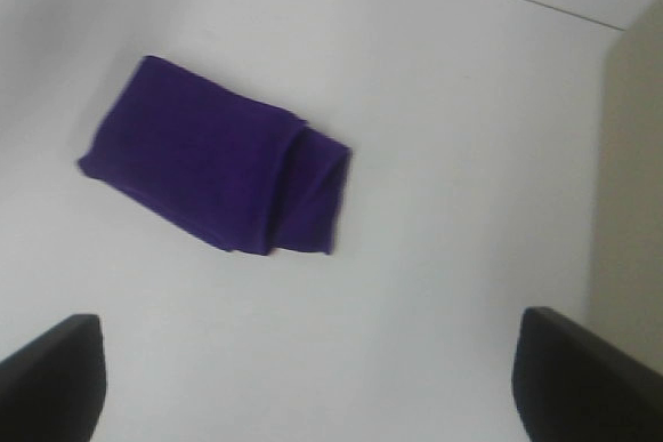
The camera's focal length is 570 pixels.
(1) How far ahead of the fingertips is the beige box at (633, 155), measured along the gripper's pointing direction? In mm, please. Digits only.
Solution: 287
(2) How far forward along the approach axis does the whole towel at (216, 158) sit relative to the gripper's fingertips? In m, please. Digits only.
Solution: 0.339
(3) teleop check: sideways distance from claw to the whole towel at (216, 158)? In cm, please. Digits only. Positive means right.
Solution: -6.6
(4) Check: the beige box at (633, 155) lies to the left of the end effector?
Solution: No.
